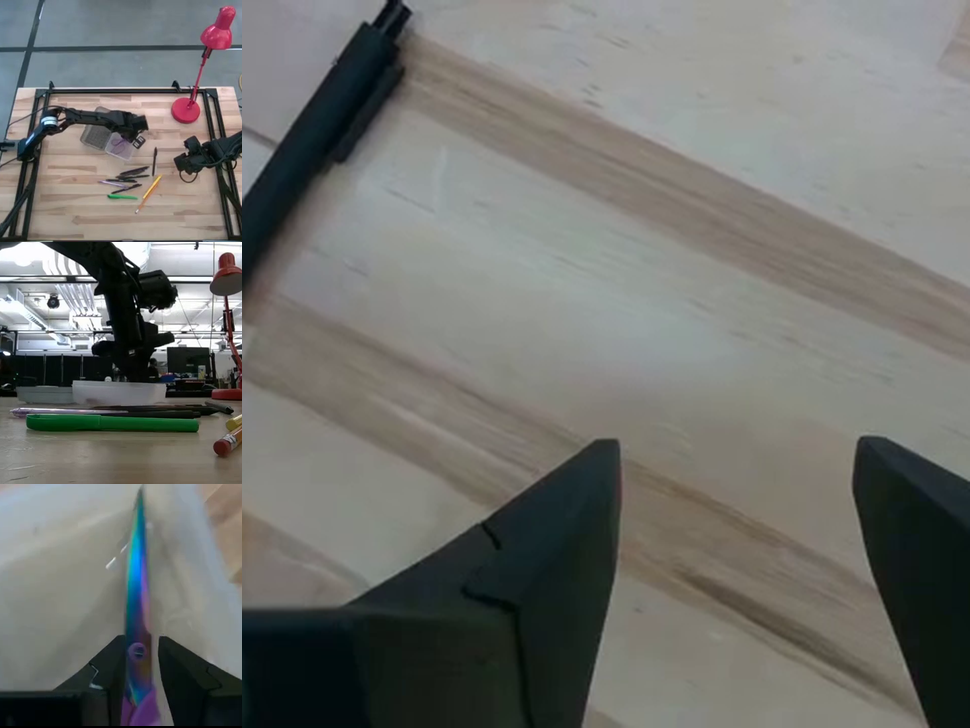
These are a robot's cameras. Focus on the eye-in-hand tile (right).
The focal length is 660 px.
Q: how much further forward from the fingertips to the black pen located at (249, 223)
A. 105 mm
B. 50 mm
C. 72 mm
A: C
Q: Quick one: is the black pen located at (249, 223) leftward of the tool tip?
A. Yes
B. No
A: A
